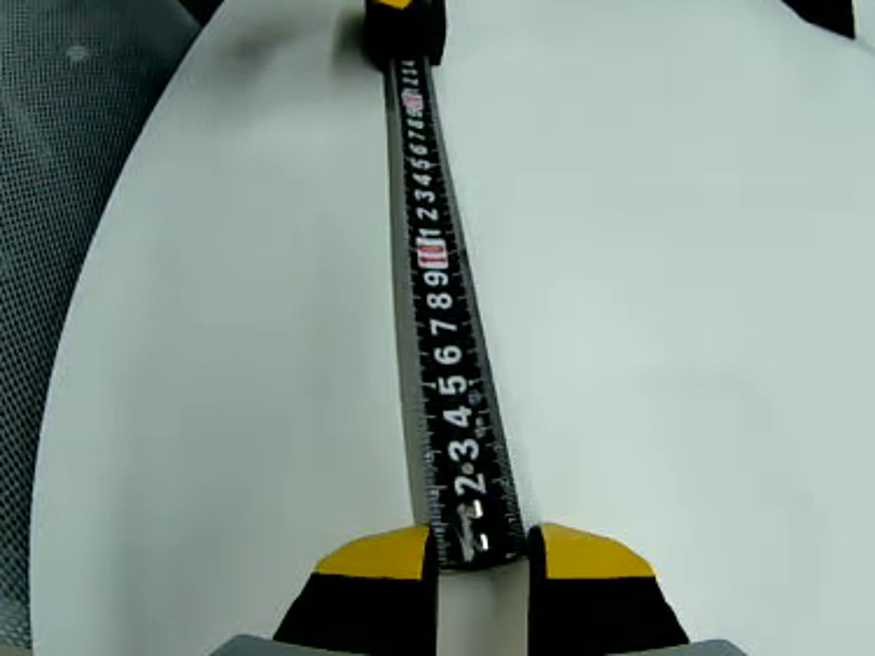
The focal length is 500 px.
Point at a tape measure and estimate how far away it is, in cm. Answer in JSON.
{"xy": [456, 428], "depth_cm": 13.1}
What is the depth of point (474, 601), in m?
0.113
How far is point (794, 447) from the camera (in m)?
0.141
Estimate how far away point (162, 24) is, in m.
0.288
